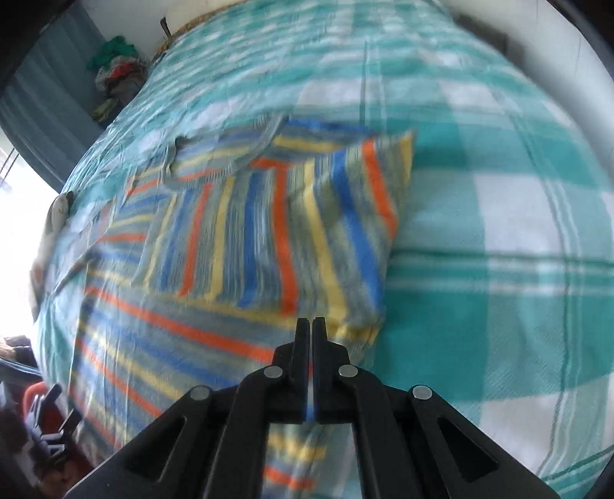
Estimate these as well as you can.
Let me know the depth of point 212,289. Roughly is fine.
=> Roughly 16 cm
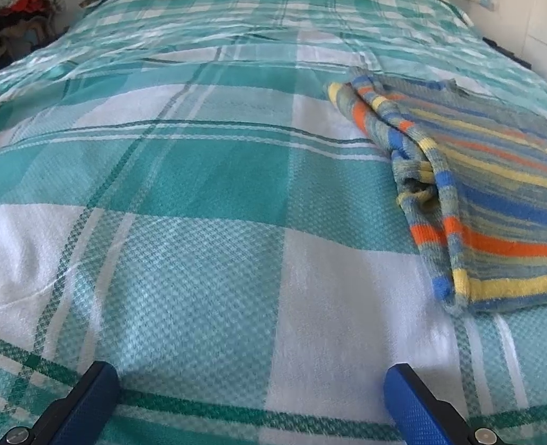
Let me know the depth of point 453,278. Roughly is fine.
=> Roughly 11 cm
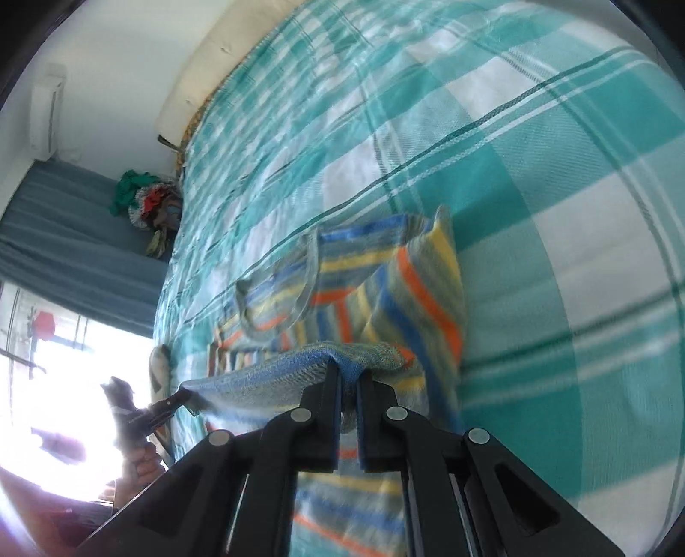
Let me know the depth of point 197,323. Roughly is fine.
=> Roughly 52 cm
